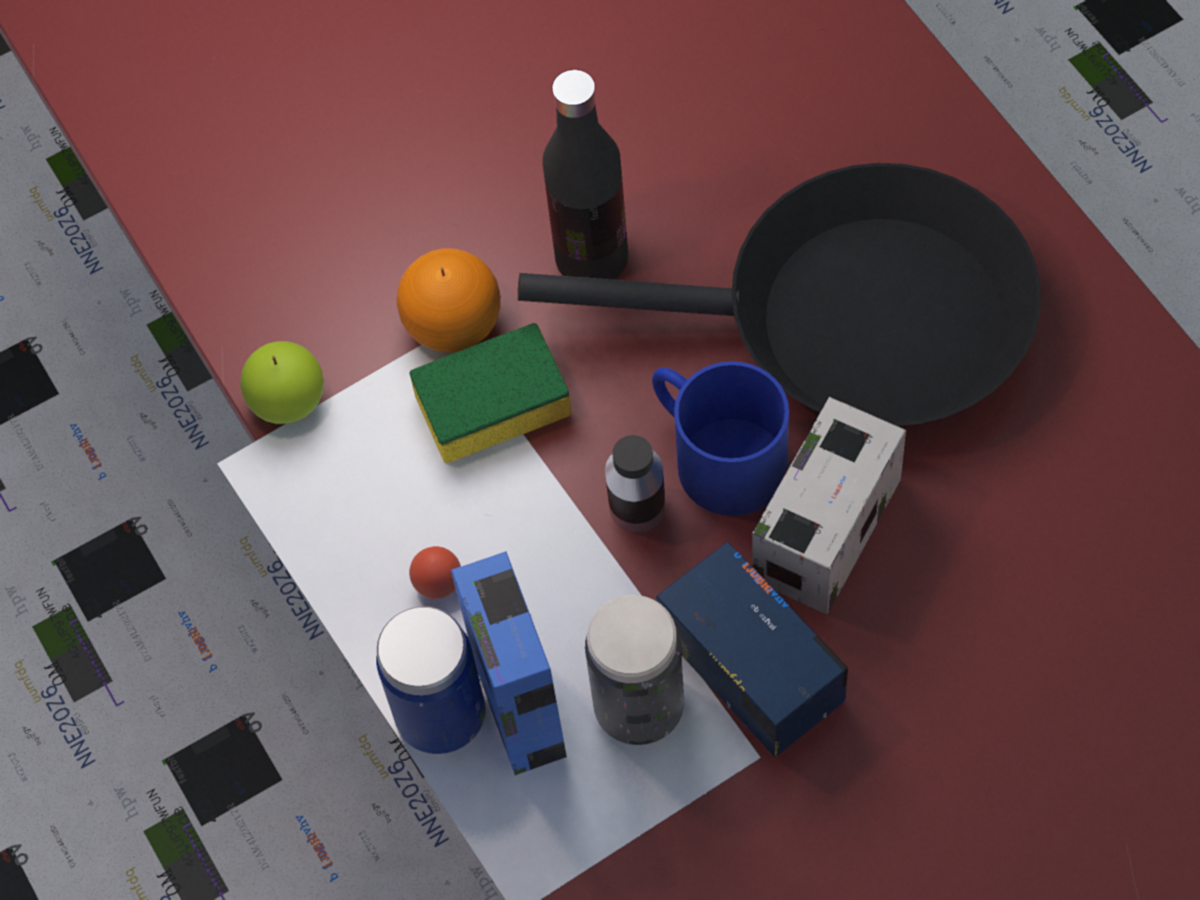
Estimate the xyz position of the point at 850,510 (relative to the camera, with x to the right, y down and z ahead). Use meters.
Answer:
(0.183, 0.044, 1.848)

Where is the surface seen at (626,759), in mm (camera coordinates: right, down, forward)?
(19, 226, 1855)

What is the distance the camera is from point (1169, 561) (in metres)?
1.905

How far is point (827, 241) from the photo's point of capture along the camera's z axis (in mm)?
2048

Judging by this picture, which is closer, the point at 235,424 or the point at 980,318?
the point at 980,318

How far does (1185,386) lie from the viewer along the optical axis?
6.474ft

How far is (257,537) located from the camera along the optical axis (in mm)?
2870

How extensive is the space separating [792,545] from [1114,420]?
0.302 metres

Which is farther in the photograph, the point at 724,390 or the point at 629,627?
the point at 724,390

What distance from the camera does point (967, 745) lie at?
1.846 meters

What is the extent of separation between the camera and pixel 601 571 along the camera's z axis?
1926 millimetres

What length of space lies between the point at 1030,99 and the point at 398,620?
1570 millimetres

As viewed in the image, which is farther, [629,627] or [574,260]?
[574,260]

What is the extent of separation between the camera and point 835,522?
1.844 metres

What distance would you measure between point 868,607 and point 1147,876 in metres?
0.283

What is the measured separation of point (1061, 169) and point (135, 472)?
1153 mm

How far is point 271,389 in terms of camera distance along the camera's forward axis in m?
1.954
